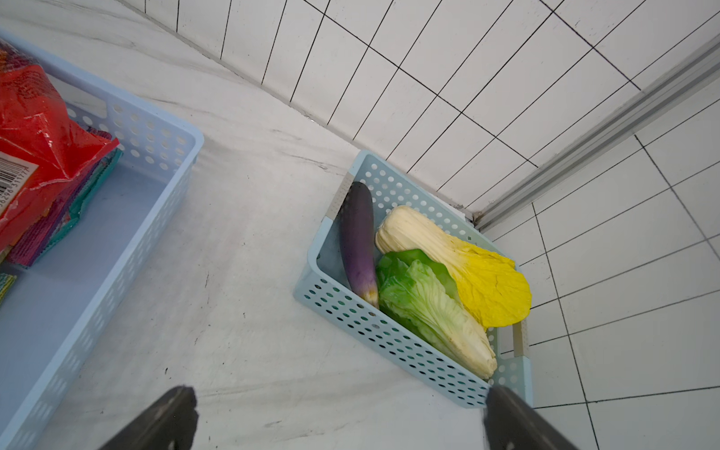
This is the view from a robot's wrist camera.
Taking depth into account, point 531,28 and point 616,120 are 18.8 centimeters apart.
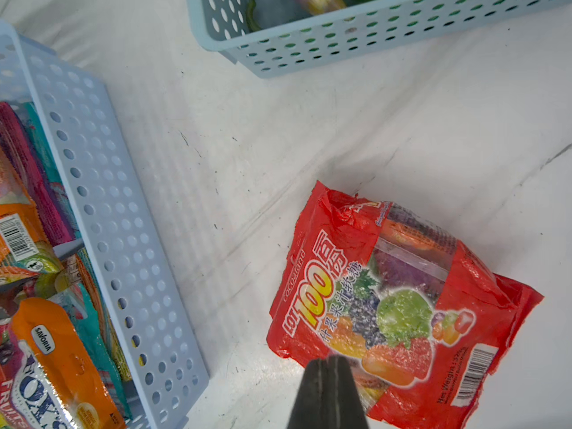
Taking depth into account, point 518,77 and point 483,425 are 27.7 centimeters apart.
